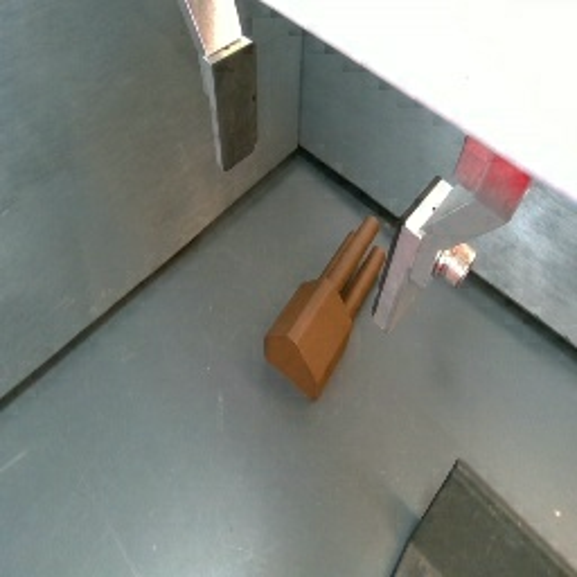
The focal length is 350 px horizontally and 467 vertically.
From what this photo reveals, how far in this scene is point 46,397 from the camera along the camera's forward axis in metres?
0.216

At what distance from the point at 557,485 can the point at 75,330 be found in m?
0.298

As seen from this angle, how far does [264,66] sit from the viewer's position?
0.992 feet

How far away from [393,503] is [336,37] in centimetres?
17.8

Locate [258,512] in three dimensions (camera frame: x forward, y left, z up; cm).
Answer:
(18.8, 1.3, -8.9)

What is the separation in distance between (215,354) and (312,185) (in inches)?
5.83

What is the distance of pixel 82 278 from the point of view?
0.751 feet

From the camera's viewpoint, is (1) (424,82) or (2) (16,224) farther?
(2) (16,224)

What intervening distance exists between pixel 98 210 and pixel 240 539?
0.177 metres

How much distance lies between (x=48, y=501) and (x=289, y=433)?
0.439 ft

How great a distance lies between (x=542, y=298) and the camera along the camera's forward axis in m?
0.237

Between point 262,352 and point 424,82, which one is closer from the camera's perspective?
point 424,82

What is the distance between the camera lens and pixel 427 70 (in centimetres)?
7.2

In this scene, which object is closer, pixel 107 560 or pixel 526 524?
pixel 526 524

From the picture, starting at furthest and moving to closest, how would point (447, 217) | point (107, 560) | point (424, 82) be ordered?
point (107, 560)
point (447, 217)
point (424, 82)

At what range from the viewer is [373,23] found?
77mm

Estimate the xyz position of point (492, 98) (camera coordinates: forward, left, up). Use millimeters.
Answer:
(65, -39, 27)

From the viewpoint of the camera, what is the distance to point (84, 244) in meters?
0.229

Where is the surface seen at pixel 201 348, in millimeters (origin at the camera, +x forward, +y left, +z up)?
(235, 53, -29)

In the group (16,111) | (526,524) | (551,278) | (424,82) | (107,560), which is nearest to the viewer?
(424,82)

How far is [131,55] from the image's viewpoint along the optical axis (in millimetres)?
242

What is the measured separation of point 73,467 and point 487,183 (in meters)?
0.222

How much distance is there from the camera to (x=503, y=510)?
0.513 feet
